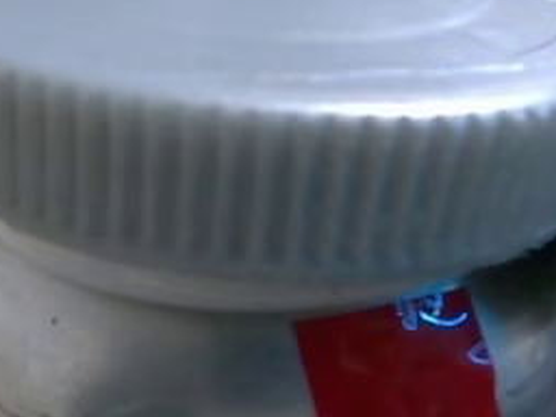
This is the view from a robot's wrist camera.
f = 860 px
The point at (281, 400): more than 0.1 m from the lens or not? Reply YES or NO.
NO
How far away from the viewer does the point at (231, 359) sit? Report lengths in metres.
About 0.065 m
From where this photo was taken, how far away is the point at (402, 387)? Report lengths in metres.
About 0.066 m
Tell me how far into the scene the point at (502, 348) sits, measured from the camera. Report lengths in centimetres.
About 7.0 cm
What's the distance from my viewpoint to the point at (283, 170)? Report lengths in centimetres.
About 5.7 cm
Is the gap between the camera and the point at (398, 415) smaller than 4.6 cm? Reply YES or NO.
NO
